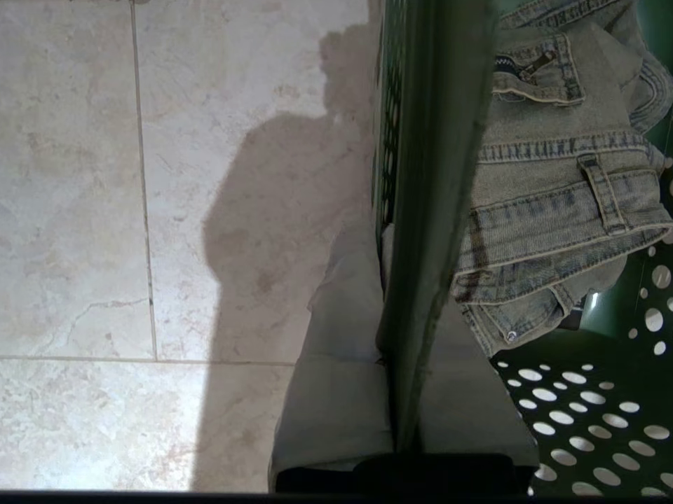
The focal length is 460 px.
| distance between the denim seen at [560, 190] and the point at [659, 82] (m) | 0.13 |
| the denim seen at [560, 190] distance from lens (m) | 0.30 |
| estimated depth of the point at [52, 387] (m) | 0.48 |
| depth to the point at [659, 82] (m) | 0.34 |
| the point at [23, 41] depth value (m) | 0.43 |
